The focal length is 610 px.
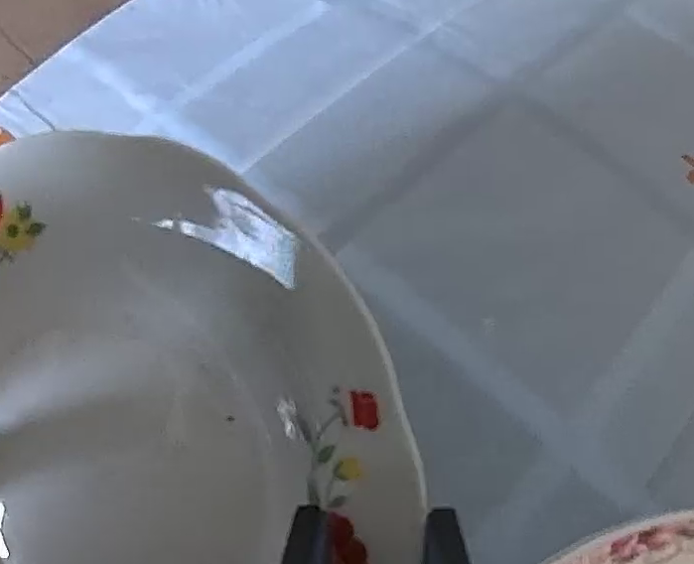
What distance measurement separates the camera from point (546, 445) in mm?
180

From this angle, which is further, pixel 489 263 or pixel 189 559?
pixel 489 263

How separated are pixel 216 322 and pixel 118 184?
0.137ft

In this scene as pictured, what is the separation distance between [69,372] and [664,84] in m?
0.274

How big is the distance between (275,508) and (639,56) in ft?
0.866

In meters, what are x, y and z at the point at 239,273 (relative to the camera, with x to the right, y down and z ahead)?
(-0.024, -0.002, 0.137)

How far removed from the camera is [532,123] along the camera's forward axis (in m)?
0.241

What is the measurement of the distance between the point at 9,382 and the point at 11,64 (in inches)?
73.29

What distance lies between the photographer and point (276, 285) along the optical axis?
13.2cm

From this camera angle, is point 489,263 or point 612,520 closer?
point 612,520

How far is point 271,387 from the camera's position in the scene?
5.40 inches

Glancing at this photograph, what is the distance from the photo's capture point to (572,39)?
26.7 cm

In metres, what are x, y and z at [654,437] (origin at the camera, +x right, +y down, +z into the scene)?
(0.102, 0.049, 0.178)

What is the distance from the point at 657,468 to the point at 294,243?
0.456 ft

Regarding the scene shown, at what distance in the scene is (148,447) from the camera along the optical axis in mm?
145

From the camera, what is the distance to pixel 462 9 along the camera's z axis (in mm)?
278

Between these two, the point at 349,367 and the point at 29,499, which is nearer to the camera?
the point at 349,367

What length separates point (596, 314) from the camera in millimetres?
200

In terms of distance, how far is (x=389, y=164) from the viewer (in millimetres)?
233

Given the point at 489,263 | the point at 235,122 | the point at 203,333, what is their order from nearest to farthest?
the point at 203,333, the point at 489,263, the point at 235,122

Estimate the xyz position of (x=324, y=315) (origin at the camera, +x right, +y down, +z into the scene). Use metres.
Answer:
(-0.005, 0.007, 0.126)

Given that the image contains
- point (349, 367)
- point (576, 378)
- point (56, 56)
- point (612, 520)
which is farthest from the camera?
point (56, 56)

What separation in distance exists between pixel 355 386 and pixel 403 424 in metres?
0.013
